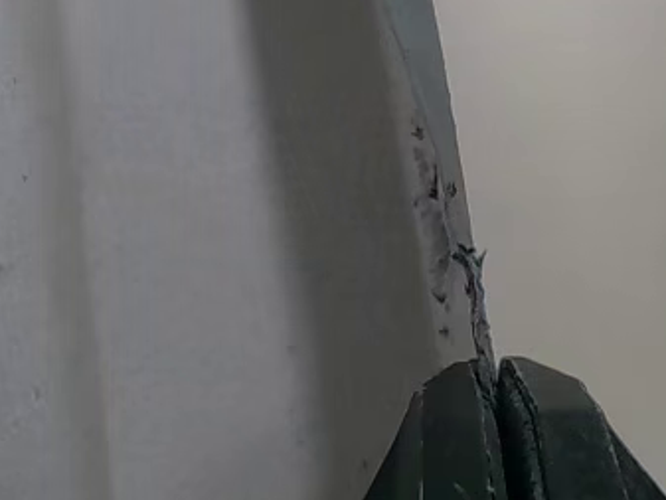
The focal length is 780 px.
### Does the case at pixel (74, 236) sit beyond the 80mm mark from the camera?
Yep.

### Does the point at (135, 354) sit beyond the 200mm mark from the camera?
Nope.

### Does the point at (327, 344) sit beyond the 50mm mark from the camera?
Yep.

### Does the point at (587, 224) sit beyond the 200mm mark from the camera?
Nope.

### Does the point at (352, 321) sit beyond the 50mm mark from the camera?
Yep.

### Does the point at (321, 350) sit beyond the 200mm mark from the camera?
Nope.

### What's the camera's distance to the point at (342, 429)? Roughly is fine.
About 114mm.

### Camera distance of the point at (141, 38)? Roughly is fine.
About 143mm.

